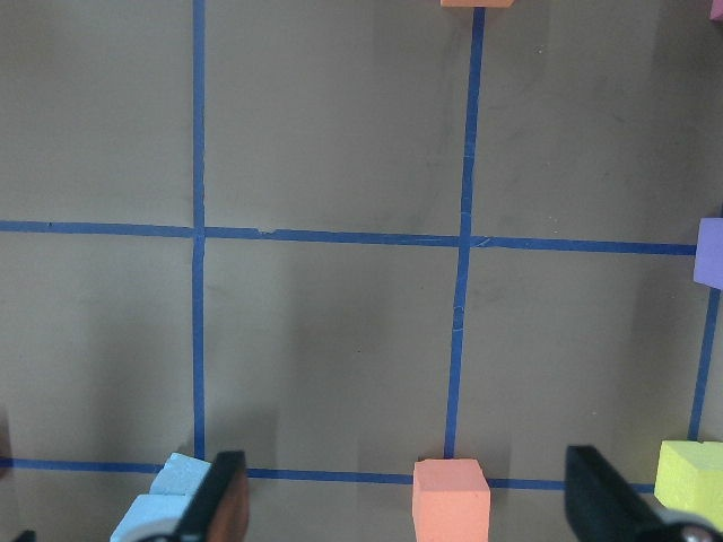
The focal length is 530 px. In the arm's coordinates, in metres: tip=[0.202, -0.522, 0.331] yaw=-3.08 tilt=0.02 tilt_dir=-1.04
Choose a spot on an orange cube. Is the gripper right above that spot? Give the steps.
Orange cube: pixel (450, 497)
Spot straight below the gripper: (381, 300)
Offset right in the picture ≈ 0.057 m
Offset up in the picture ≈ -0.172 m
Picture right, in the arm's axes = (cos(yaw), sin(yaw)) = (cos(-3.08), sin(-3.08)) = (-0.998, -0.062)
Picture up, in the arm's axes = (-sin(yaw), cos(yaw)) = (0.062, -0.998)
Move = offset right × picture right + offset up × picture up = 0.057 × (-0.998, -0.062) + (-0.172) × (0.062, -0.998) = (-0.068, 0.168) m
Target = tip + move = (0.202, -0.522) + (-0.068, 0.168) = (0.134, -0.354) m
Distance to move = √((-0.068)² + 0.168²) = 0.181 m
Lined up (within 0.02 m)? 0.181 ≥ 0.02, so no
